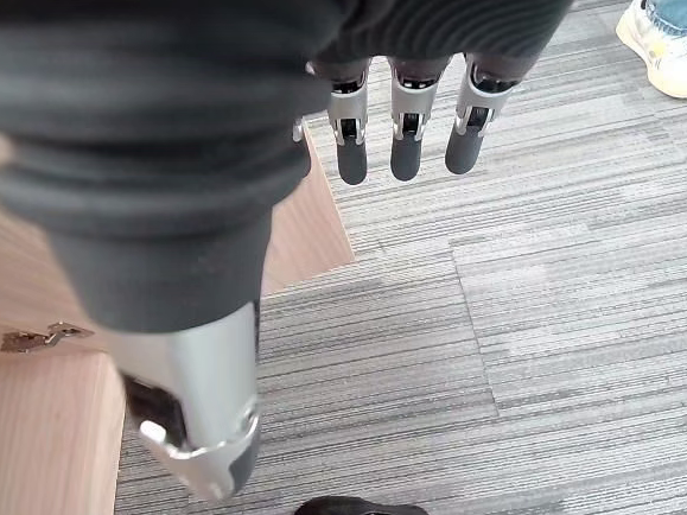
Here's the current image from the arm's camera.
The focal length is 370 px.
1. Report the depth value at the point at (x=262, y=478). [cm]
Depth: 47.6 cm.
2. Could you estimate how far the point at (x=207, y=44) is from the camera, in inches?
1.8 in, roughly.
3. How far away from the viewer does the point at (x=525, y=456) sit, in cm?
The point at (x=525, y=456) sits about 46.3 cm away.
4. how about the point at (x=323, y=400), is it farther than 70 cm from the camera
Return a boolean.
False
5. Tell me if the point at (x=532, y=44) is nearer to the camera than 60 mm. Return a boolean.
False
